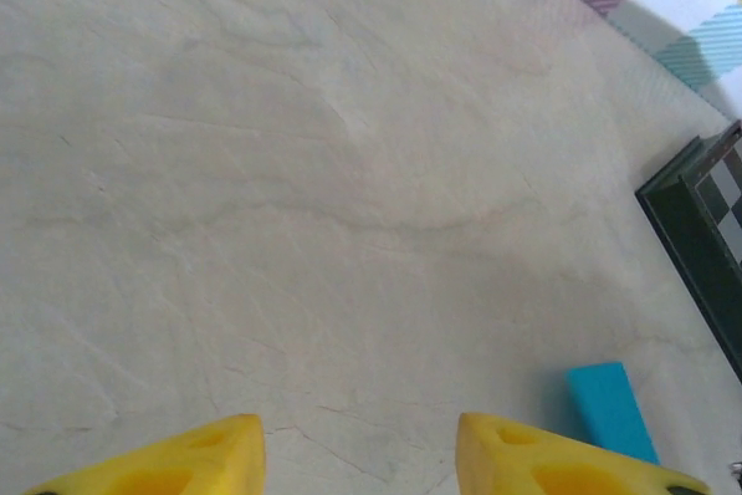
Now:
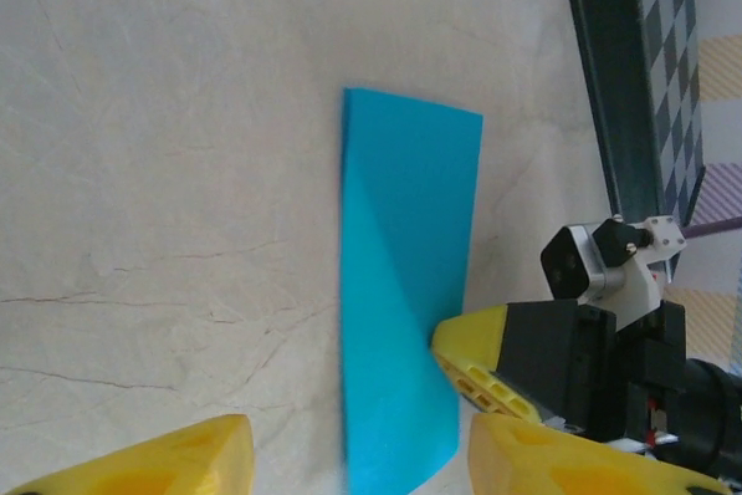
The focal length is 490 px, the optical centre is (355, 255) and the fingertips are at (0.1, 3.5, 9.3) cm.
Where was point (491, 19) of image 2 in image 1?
[595, 270]
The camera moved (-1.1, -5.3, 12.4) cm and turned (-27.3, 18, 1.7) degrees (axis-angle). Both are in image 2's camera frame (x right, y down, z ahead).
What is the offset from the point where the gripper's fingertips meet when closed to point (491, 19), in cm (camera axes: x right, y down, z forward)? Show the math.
Match in image 1: (595, 270)
Lens distortion: small
With the camera's turn undone = (595, 270) rotated by (27.3, -18, -1.7) degrees = (434, 25)
Disparity in x = 434 - 491 = -57 px
Pixels from centre = 434 - 355 = 79 px
Depth = (focal length * move right - pixels from centre * move ahead) / disparity = (490 * (-1.1) - 79 * 12.4) / (-57) = (-539 - 979.6) / (-57) = -1518.6 / (-57) = 26.6 cm
Right of the camera: about 7.5 cm
Down from the camera: about -13.0 cm
From the fingertips = (right, down, depth) - fingertips = (7.5, -13.0, 26.6) - (0.1, 3.5, 9.3) = (7.4, -16.5, 17.3) cm
Between the fingers? no
